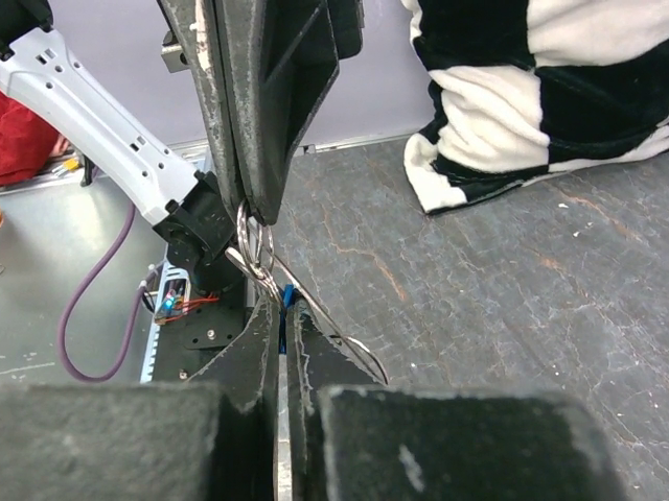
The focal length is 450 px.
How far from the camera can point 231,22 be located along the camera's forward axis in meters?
0.11

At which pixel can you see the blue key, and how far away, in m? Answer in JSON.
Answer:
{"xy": [287, 297], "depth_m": 0.136}

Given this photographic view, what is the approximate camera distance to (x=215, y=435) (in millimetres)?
33

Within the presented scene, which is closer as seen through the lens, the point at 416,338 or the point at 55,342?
the point at 416,338

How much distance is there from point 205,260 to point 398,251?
0.23 metres

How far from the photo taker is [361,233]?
0.59 metres

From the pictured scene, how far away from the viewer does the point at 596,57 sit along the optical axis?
490 mm

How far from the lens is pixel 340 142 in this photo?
0.73 m

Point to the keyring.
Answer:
[335, 327]

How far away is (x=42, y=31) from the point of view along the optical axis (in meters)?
0.37

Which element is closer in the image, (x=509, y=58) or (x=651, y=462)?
(x=651, y=462)

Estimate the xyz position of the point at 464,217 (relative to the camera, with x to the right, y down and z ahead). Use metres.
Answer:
(0.162, -0.041, 0.585)

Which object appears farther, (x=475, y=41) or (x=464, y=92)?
(x=464, y=92)

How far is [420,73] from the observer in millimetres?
704

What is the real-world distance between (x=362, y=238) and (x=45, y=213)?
51.0cm

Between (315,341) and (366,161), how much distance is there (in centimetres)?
59.9

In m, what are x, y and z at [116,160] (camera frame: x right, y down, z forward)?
(-0.202, -0.084, 0.401)

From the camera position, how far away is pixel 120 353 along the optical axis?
0.50 m

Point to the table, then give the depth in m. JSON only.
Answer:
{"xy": [529, 293], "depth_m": 0.505}

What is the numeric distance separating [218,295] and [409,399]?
516mm
